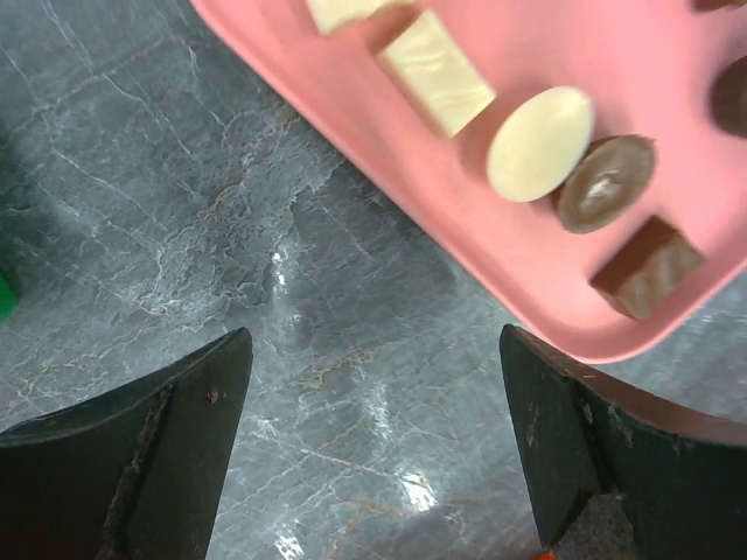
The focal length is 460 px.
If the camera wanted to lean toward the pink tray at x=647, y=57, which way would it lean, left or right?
right
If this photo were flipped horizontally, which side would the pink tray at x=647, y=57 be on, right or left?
left
